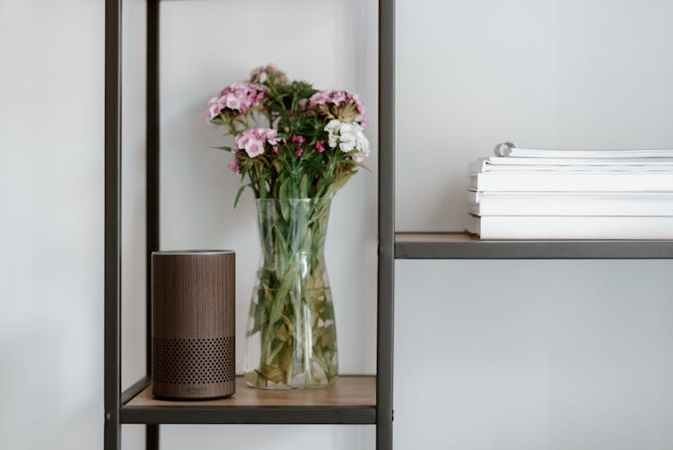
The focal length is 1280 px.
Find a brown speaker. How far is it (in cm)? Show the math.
Pixel: (193, 324)
Edges: (191, 398), (193, 251)
Size in pixels = √((193 - 191)² + (398 - 251)²) = 147 px
Actual size ≈ 14.7 cm
Distance = focal length × actual size / size in pixels = 1280 × 14.7 / 147 = 128.0 cm
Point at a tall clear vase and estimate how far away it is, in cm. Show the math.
Pixel: (291, 299)
Edges: (289, 387), (292, 200)
Size in pixels = √((292 - 289)² + (387 - 200)²) = 187 px
Actual size ≈ 19.6 cm
Distance = focal length × actual size / size in pixels = 1280 × 19.6 / 187 = 134.2 cm
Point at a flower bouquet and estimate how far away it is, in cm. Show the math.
Pixel: (291, 216)
Edges: (280, 71), (293, 386)
Size in pixels = √((293 - 280)² + (386 - 71)²) = 315 px
Actual size ≈ 33.1 cm
Distance = focal length × actual size / size in pixels = 1280 × 33.1 / 315 = 134.5 cm
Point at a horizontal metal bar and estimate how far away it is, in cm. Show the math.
Pixel: (248, 415)
Edges: (120, 411), (375, 415)
Size in pixels = √((375 - 120)² + (415 - 411)²) = 255 px
Actual size ≈ 24.9 cm
Distance = focal length × actual size / size in pixels = 1280 × 24.9 / 255 = 125.0 cm
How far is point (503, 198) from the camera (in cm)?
126.3
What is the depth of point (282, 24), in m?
1.451
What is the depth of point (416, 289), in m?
1.452
